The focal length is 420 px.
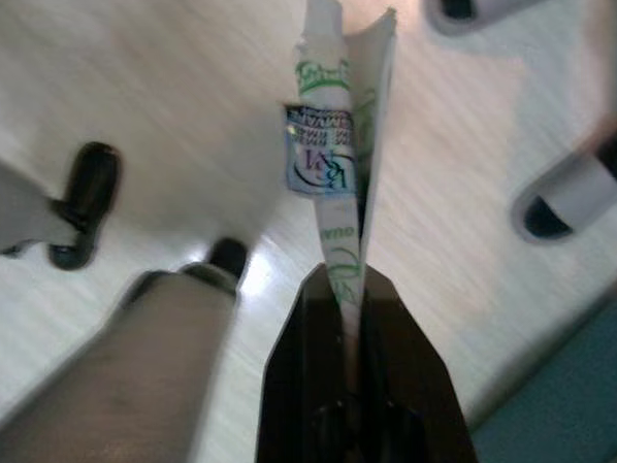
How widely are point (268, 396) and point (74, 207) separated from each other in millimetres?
611

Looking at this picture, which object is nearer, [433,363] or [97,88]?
[433,363]

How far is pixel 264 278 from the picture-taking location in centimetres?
63.1

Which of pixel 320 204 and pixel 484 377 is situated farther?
pixel 484 377

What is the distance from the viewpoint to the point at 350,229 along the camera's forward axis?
0.253ft

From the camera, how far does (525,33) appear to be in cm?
62.1

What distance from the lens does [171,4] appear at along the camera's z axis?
1.890 ft

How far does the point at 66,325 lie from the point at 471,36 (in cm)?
74.7

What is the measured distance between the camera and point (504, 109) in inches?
24.77

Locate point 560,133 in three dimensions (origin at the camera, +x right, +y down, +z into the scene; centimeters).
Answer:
(38.6, -15.0, 63.2)

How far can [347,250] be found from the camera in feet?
0.256

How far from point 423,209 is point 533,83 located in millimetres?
258

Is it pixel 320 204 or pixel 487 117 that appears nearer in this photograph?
pixel 320 204

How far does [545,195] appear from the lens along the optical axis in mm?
638

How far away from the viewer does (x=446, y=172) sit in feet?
2.075

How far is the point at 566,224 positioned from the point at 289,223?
0.430 m

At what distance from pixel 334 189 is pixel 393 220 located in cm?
57.1

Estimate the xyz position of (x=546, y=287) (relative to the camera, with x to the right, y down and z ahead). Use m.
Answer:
(0.378, 0.088, 0.665)

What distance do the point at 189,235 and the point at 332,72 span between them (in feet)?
1.917

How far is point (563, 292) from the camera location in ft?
2.204

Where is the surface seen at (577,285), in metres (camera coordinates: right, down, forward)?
(0.433, 0.086, 0.672)
